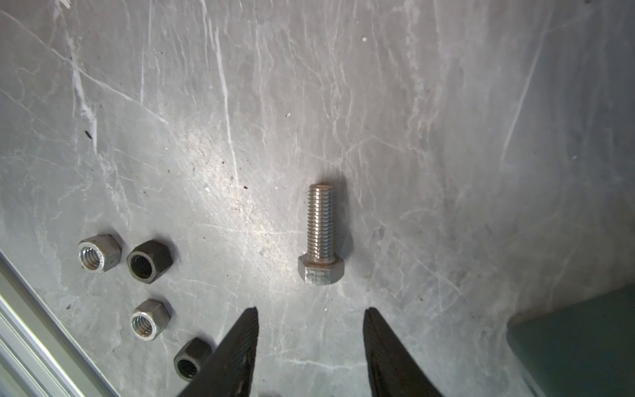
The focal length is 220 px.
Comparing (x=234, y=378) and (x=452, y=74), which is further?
(x=452, y=74)

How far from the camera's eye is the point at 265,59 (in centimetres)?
12.3

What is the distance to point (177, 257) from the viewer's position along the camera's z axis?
162mm

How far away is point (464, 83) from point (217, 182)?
146 millimetres

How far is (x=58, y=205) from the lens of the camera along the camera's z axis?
0.172 meters

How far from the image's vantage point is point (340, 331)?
0.150 m

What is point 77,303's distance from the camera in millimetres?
191

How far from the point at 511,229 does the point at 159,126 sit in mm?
214

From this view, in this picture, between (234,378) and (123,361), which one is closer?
(234,378)

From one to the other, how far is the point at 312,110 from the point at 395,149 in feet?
0.162

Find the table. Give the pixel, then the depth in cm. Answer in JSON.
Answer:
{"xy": [446, 103], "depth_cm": 11.2}

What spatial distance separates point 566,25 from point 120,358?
360 mm

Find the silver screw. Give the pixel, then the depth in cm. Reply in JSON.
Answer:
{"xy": [321, 233], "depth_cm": 12.1}

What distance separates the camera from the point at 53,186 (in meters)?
0.169

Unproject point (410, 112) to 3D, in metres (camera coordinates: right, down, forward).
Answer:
(0.052, -0.039, 0.116)

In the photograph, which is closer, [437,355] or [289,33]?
[289,33]

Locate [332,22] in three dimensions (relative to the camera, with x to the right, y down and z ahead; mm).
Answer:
(11, -81, 113)

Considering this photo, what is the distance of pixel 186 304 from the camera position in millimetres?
169

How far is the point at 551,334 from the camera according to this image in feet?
0.373
